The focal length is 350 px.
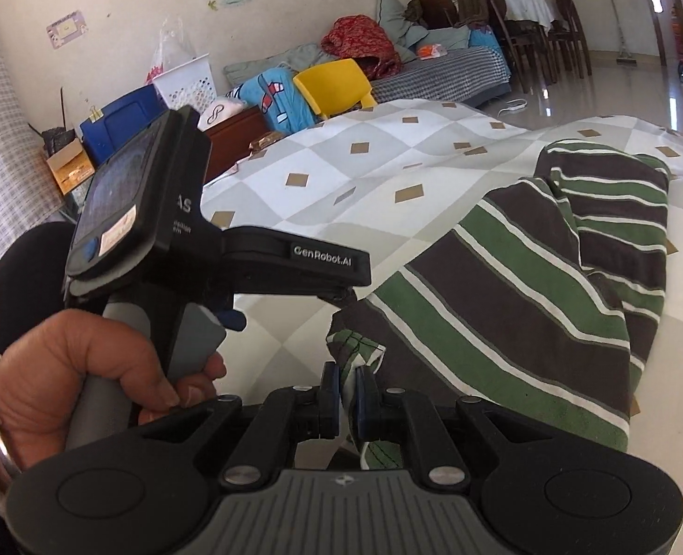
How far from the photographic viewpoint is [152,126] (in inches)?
5.90

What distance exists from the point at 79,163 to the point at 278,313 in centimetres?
97.1

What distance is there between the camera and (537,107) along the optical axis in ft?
5.281

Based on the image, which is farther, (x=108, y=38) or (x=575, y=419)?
(x=108, y=38)

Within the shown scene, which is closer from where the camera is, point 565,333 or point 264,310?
point 565,333

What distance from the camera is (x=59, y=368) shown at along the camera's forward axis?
10.2 centimetres

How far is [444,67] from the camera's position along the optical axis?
144.8 cm

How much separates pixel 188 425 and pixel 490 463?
70 mm

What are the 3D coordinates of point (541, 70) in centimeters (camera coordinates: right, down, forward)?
(156.5, -165.5, 205.1)

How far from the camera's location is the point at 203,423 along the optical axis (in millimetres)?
72

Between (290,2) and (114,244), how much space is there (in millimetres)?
2087

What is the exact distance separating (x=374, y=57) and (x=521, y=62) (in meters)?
1.428

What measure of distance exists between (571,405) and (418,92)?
147.6 centimetres

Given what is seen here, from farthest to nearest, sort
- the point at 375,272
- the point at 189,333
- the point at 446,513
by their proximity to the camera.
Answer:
the point at 375,272, the point at 189,333, the point at 446,513

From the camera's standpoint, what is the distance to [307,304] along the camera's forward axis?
0.362 m

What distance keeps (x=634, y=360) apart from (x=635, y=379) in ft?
0.045

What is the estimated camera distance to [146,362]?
0.122 metres

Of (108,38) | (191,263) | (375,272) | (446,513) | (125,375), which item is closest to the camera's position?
(446,513)

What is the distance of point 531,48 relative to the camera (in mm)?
1949

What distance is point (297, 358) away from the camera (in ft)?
1.003

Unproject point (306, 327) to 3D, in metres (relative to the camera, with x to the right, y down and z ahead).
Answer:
(-0.033, 0.048, 0.330)

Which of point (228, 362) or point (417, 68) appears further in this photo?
point (417, 68)

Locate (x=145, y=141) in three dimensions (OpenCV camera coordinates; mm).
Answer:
(-99, -70, 147)
